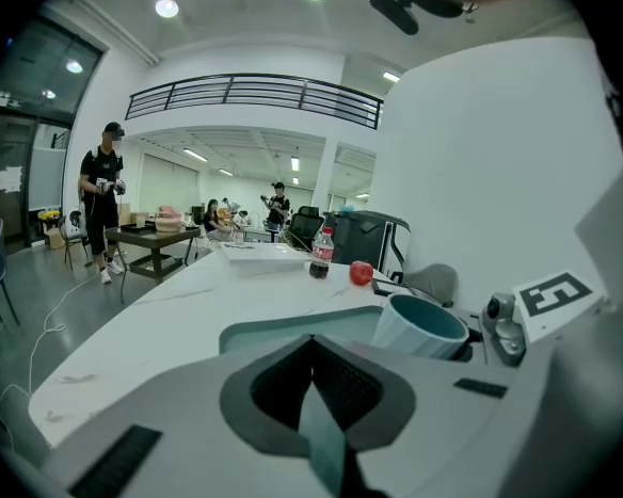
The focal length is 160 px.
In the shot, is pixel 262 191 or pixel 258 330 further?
pixel 262 191

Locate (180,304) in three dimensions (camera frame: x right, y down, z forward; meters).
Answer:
(-0.239, 0.099, 0.237)

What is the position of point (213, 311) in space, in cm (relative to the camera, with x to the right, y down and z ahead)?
(-17.1, 10.9, 24.5)

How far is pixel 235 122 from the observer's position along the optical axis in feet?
7.648

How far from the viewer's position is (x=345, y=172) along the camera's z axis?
437.3cm

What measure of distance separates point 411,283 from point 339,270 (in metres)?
0.946

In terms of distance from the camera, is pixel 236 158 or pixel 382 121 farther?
pixel 236 158

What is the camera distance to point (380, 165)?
2.404 m

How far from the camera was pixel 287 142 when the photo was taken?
3.031m

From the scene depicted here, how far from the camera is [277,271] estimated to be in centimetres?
48.6

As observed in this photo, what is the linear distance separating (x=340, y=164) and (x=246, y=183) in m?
3.207

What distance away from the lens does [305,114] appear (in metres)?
2.424

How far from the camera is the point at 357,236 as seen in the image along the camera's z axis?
1322 mm

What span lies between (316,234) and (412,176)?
142.8 cm

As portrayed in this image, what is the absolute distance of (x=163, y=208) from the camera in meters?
4.292

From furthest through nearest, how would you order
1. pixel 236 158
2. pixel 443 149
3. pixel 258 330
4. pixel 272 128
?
1. pixel 236 158
2. pixel 272 128
3. pixel 443 149
4. pixel 258 330

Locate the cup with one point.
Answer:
(420, 326)

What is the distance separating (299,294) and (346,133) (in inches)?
122.17
